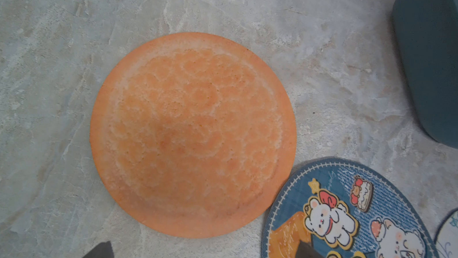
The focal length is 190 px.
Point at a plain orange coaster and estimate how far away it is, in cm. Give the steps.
Pixel: (192, 134)
Endpoints: (105, 80), (280, 190)
Apparent size = sqrt((280 - 105)**2 + (190 - 80)**2) = 207 px
True size ~ 20.3 cm
Depth = focal length * true size / apparent size = 190 * 20.3 / 207 = 18.6 cm
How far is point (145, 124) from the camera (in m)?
0.188
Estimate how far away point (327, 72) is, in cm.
23.8
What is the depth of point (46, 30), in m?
0.209
